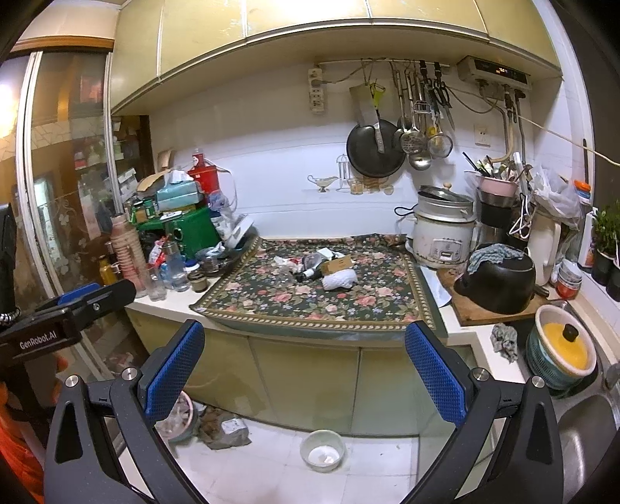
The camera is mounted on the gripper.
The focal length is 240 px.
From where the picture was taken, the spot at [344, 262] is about 73.0 cm away.
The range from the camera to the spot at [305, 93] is 81.1 cm.
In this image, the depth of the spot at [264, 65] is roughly 72.1 cm.
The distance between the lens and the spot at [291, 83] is 80.0 cm.
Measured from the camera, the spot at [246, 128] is 93.3 cm away.
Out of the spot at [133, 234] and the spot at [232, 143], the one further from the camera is the spot at [232, 143].
